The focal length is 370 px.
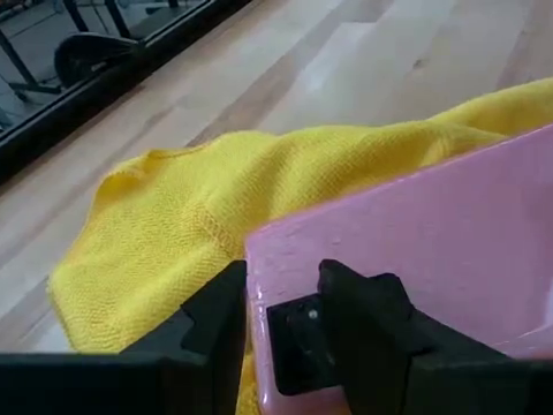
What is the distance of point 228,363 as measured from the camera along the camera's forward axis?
0.230 feet

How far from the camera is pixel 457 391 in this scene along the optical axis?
48 millimetres

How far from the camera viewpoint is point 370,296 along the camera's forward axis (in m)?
0.080

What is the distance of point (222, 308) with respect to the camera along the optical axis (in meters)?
0.073

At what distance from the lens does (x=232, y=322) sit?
72mm

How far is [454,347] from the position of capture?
0.201 ft

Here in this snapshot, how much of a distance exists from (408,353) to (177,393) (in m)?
0.038

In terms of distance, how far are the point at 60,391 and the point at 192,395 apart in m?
0.016

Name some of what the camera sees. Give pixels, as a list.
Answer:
- yellow fabric (190, 208)

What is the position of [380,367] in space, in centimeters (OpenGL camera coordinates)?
(1.9, -2.9, -6.9)

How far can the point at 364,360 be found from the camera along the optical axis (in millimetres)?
75

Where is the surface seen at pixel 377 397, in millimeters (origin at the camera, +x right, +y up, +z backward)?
(19, -36, -71)

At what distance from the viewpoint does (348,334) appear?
0.274 ft
